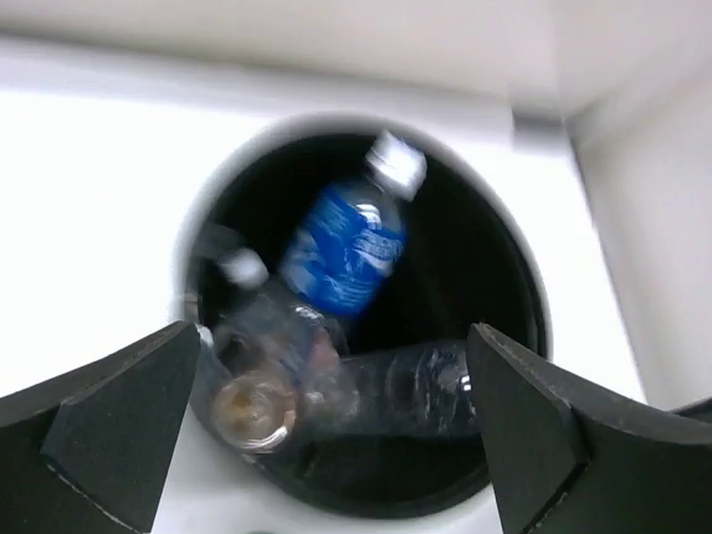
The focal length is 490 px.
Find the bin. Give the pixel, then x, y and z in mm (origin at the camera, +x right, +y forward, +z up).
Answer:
[487, 268], at (99, 369, -2)

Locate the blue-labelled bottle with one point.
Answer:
(344, 244)

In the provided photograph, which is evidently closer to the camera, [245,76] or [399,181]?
[399,181]

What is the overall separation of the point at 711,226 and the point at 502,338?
760 mm

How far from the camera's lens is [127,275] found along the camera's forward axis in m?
0.493

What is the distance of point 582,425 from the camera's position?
0.248 feet

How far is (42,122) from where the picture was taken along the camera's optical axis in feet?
1.661

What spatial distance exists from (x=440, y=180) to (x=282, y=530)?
36.8 cm

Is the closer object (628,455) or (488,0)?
(628,455)

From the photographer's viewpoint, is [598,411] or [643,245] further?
[643,245]

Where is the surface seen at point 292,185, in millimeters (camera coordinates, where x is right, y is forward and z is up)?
(-43, 333, 55)

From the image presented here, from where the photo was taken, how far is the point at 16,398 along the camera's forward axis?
0.285 ft

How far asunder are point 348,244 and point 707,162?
662mm

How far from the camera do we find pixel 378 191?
34.8cm

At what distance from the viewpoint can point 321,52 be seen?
589 millimetres

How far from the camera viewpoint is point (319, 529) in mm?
486

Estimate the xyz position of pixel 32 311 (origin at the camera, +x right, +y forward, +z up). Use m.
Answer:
(-0.303, 0.447, -0.041)

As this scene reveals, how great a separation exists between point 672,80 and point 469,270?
0.577 m

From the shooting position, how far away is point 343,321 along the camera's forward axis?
35.6 cm
